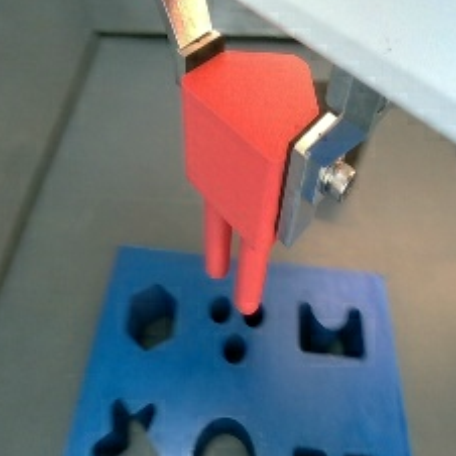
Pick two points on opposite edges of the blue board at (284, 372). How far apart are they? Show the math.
Real size ≈ 22.7 cm
Endpoints: (87, 372), (396, 372)
Size in pixels = 396 − 87 = 309 px
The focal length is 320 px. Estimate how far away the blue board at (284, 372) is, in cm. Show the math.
Distance from the camera = focal length × real size ÷ size in pixels = 320 × 22.7 ÷ 309 = 23.5 cm
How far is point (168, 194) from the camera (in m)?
0.368
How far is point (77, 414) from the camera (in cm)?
21.9
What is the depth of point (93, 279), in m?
0.321
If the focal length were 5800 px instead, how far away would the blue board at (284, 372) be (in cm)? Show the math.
Distance from the camera = focal length × real size ÷ size in pixels = 5800 × 22.7 ÷ 309 = 426.1 cm
